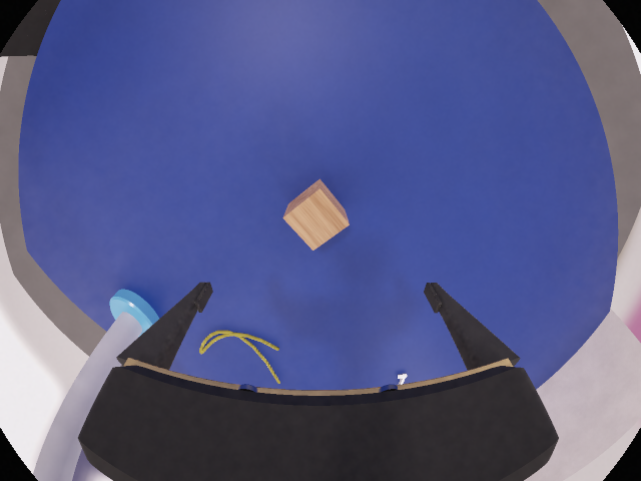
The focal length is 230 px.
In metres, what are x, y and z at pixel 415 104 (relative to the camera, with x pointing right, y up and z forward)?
(0.075, 0.107, 0.150)

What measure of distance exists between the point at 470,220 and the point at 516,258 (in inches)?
4.27

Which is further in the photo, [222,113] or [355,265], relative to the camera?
[355,265]

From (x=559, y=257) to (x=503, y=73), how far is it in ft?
0.936

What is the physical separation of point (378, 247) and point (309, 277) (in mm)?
71

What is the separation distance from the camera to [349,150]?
0.169 m

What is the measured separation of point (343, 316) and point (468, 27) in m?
0.321

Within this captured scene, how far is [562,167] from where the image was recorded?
16.1 cm

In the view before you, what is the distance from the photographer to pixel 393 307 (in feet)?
0.789

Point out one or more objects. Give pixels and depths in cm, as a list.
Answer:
- cube (315, 215): 15.8 cm

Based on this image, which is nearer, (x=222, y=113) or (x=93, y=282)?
(x=222, y=113)

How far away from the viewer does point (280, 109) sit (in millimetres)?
154

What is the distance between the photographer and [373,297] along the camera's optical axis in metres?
0.233

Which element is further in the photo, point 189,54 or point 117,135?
point 117,135

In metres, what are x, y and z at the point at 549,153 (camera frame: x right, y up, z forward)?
(0.261, 0.099, 0.156)

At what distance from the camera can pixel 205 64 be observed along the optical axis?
0.132 metres

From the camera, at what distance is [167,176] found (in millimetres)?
173

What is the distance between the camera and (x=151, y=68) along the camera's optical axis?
12.5 centimetres
